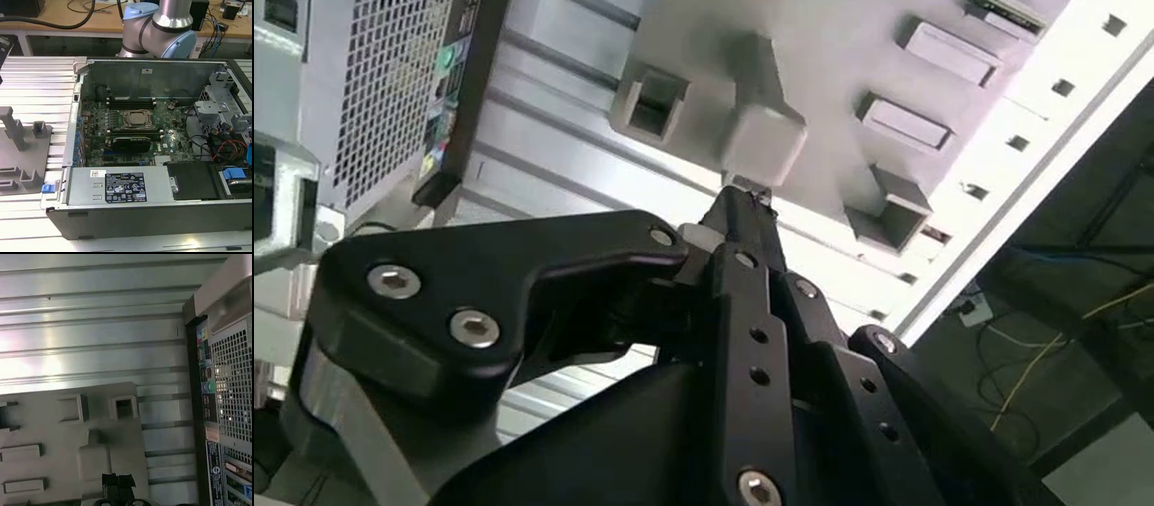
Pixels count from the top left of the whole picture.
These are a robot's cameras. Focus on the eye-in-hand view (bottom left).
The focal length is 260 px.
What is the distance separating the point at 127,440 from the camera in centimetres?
36.4

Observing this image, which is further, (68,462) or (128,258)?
(128,258)

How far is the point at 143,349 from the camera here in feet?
1.253

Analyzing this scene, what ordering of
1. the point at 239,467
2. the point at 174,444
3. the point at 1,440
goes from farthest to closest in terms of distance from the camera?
1. the point at 174,444
2. the point at 1,440
3. the point at 239,467

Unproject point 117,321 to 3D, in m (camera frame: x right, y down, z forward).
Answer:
(-0.013, -0.086, 0.380)

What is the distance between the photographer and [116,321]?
0.380 metres

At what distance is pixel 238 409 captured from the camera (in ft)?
0.929

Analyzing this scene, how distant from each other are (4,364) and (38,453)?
0.444 ft

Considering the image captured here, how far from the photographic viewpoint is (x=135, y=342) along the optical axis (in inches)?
15.01

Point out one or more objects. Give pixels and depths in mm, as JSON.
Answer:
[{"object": "tray", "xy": [56, 442], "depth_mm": 351}]

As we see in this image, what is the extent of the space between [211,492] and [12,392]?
31.1cm

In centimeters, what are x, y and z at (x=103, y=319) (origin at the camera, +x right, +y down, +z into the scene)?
(-3.3, -8.8, 37.8)

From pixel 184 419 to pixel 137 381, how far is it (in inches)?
3.40

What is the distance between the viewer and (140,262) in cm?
39.0

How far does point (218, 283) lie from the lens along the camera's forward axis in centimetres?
27.5

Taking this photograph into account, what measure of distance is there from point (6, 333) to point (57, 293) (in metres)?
0.095

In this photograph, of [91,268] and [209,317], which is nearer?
[209,317]

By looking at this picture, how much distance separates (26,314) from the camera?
14.38 inches
